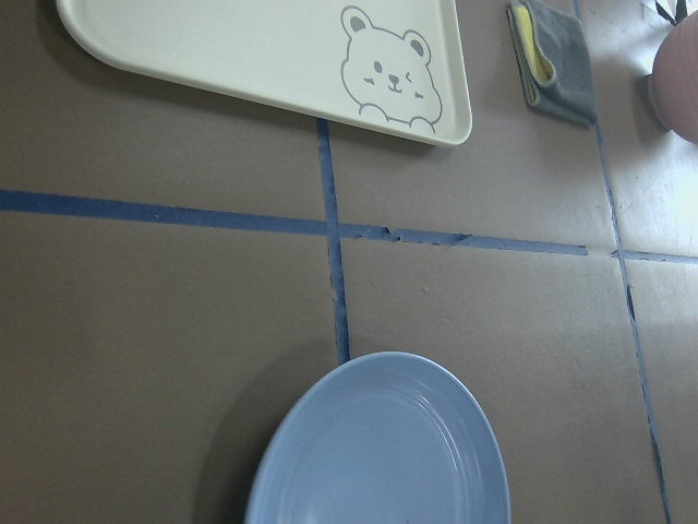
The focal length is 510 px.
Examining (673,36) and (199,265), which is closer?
(199,265)

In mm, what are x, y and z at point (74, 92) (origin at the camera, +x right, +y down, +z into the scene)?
(-141, -88, 259)

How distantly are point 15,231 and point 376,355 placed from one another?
0.20 m

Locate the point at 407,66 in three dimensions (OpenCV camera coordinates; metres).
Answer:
(0.047, -0.162, 0.413)

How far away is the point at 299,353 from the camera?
0.31 m

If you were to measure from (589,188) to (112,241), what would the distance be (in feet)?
1.62

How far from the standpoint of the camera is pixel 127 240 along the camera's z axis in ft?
0.86

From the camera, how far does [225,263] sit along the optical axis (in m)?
0.29

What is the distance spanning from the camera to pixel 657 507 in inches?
20.38

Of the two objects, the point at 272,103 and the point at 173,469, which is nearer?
the point at 173,469

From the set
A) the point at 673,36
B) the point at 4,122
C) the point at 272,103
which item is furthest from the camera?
the point at 673,36

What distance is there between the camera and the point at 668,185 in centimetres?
69.2

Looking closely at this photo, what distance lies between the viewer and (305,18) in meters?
0.36

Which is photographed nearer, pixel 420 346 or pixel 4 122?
pixel 4 122

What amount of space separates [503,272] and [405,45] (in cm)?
20.7

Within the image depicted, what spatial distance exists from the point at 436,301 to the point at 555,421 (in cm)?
16.8

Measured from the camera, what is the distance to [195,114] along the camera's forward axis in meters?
0.30

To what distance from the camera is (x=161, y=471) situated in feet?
0.82

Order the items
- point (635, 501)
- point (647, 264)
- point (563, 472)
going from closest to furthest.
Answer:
point (563, 472) → point (635, 501) → point (647, 264)

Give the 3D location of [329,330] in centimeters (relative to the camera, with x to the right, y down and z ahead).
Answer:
(-1.3, 4.2, 32.4)

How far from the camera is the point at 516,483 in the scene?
400 mm

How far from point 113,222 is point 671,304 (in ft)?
2.10

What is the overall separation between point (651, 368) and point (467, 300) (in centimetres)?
30.5
